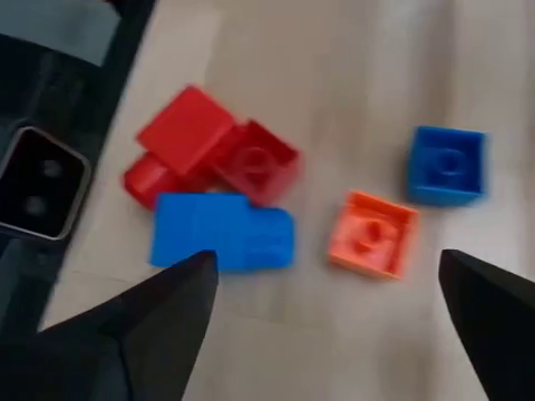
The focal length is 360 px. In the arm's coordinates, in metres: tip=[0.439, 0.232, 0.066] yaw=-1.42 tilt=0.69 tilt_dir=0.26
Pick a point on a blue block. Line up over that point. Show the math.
Blue block: at (222, 235)
Where the gripper would land: (330, 285)
Offset right in the picture ≈ -0.044 m
Offset up in the picture ≈ 0.017 m
Picture right, in the arm's axes = (cos(yaw), sin(yaw)) = (cos(-1.42), sin(-1.42)) = (0.150, -0.989)
Picture up, in the arm's axes = (-sin(yaw), cos(yaw)) = (0.989, 0.150)
Move = offset right × picture right + offset up × picture up = -0.044 × (0.150, -0.989) + 0.017 × (0.989, 0.150) = (0.010, 0.046) m
Target = tip + move = (0.439, 0.232) + (0.010, 0.046) = (0.449, 0.278) m
Length of the move = √(0.010² + 0.046²) = 0.047 m
Lined up to begin with (within 0.02 m)? 0.047 ≥ 0.02, so no
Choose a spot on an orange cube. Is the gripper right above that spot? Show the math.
Orange cube: at (372, 235)
Where the gripper would land: (330, 285)
Offset right in the picture ≈ 0.019 m
Offset up in the picture ≈ 0.020 m
Picture right, in the arm's axes = (cos(yaw), sin(yaw)) = (cos(-1.42), sin(-1.42)) = (0.150, -0.989)
Picture up, in the arm's axes = (-sin(yaw), cos(yaw)) = (0.989, 0.150)
Move = offset right × picture right + offset up × picture up = 0.019 × (0.150, -0.989) + 0.020 × (0.989, 0.150) = (0.023, -0.016) m
Target = tip + move = (0.439, 0.232) + (0.023, -0.016) = (0.462, 0.216) m
Length of the move = √(0.023² + (-0.016)²) = 0.028 m
Lined up (within 0.02 m)? 0.028 ≥ 0.02, so no
